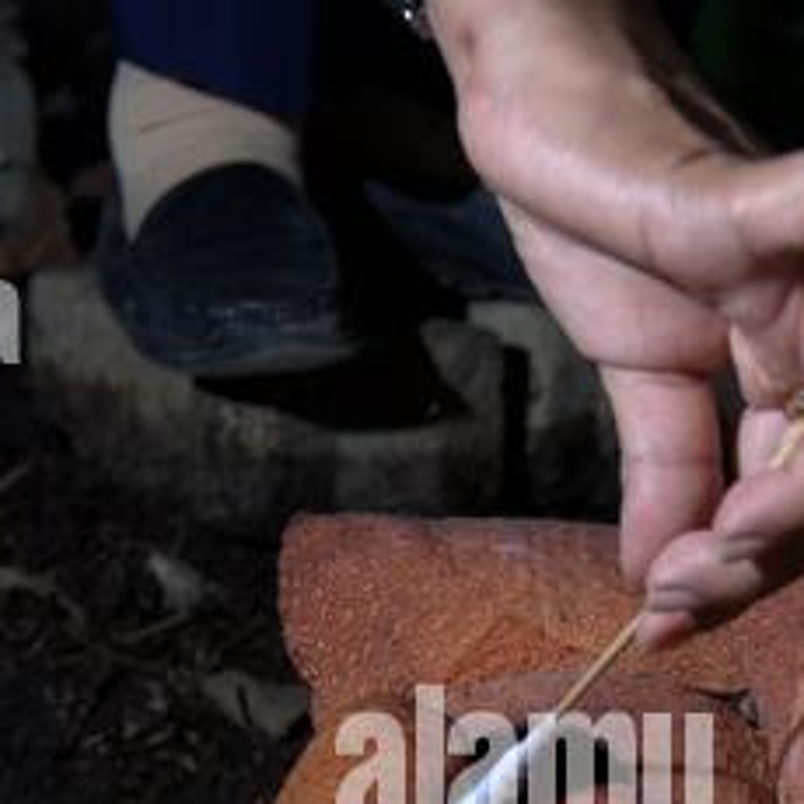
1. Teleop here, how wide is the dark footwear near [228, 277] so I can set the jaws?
about 8.7 cm
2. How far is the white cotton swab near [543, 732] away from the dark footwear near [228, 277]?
about 37.6 cm
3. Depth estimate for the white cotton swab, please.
about 69.7 cm
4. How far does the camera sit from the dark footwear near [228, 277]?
about 101.8 cm
